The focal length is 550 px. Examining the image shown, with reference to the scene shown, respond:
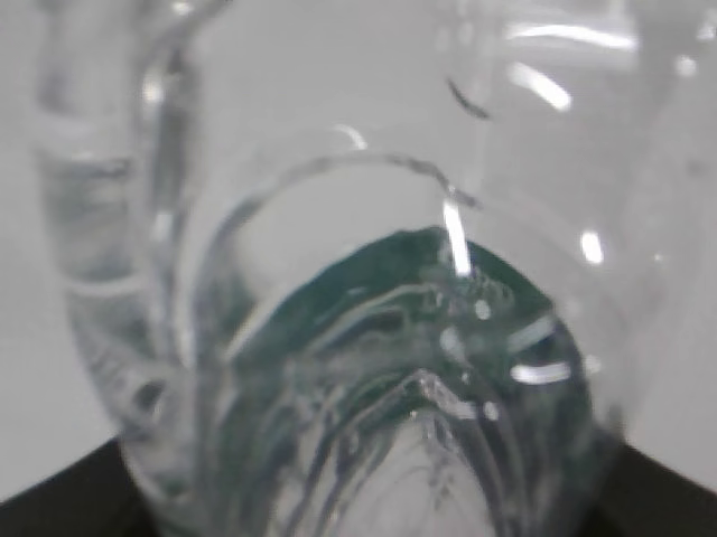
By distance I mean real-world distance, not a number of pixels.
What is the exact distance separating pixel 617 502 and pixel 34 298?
340mm

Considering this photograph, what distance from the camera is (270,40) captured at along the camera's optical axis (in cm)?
33.4

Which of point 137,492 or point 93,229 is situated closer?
point 137,492

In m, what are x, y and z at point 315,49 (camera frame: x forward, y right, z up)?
(0.335, -0.028, 0.121)

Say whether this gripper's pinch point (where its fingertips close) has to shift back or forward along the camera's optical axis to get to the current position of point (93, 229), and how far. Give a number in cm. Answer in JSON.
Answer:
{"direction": "forward", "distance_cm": 19.8}

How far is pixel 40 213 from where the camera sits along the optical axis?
31.1cm

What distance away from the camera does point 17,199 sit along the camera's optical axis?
29.9cm

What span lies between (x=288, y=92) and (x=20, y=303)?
0.642 feet

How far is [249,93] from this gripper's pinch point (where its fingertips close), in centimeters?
24.8

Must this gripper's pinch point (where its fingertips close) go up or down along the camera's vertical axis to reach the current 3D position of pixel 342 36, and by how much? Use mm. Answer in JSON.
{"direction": "up", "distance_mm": 155}

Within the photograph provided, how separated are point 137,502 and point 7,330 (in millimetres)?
301

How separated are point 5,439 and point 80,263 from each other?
112 mm

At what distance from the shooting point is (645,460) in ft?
0.240

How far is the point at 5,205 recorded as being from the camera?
0.963ft

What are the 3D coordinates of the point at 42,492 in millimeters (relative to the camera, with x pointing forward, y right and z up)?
(68, -39, -30)

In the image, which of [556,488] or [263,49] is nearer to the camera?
[556,488]

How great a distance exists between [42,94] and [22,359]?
153 mm

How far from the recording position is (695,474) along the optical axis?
0.308 m

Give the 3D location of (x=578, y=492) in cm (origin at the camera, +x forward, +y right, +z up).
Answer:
(6.5, 2.5, -2.9)

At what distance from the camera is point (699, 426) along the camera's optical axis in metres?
0.316

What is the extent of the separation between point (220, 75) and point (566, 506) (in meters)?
0.315

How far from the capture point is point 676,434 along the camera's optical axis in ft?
1.032

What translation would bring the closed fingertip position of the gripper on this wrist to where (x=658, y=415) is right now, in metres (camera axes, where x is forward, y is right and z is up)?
(0.196, 0.171, -0.070)

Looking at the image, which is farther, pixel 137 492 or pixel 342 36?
pixel 342 36

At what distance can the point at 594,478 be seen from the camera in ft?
0.224
